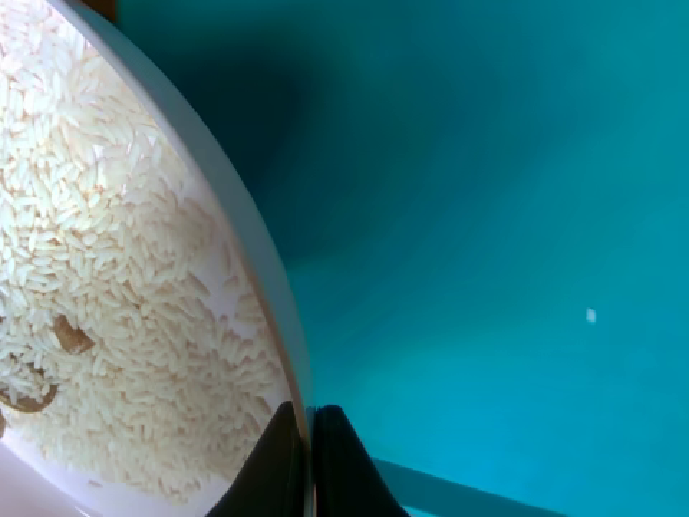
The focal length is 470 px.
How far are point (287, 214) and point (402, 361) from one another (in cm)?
8.2

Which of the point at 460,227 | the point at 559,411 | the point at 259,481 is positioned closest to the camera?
the point at 259,481

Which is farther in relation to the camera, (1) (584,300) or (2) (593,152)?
(1) (584,300)

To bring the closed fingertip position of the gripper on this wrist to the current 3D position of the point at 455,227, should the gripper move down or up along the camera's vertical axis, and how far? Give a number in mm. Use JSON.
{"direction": "up", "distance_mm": 45}

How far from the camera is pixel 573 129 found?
158 mm

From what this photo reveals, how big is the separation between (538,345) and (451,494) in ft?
0.304

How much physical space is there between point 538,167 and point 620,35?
0.044 metres

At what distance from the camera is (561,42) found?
14.8cm

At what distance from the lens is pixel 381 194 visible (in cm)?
17.8

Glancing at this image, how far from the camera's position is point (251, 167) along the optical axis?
183mm

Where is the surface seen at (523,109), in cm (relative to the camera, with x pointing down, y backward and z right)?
(-4.9, -15.8, 5.9)

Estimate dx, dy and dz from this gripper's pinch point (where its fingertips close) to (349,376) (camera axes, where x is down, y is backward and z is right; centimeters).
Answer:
(2.1, -12.1, 1.0)

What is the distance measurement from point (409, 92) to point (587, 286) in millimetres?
97

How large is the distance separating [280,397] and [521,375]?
139 mm

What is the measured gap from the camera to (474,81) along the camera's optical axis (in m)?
0.157

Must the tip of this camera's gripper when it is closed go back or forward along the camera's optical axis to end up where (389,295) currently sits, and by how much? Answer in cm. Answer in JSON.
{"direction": "forward", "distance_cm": 10.0}

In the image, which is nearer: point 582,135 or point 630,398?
point 582,135

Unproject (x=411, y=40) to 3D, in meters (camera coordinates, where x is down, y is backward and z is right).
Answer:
(-0.072, -0.155, 0.022)

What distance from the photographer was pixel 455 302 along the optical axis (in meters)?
0.191

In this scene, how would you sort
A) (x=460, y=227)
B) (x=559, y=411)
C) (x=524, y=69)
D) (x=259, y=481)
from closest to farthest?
1. (x=259, y=481)
2. (x=524, y=69)
3. (x=460, y=227)
4. (x=559, y=411)

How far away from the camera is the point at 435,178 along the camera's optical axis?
0.172m

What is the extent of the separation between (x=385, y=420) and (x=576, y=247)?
0.375 ft

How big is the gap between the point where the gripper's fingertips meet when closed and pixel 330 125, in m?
0.112

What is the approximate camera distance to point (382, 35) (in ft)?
0.511

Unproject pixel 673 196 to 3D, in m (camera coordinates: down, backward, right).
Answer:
(-0.021, -0.161, 0.108)

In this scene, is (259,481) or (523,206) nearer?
(259,481)

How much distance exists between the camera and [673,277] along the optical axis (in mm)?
172
